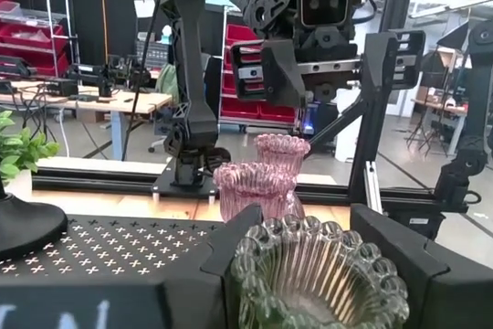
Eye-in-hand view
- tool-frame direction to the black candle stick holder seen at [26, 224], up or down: Down
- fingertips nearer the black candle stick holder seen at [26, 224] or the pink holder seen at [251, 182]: The pink holder
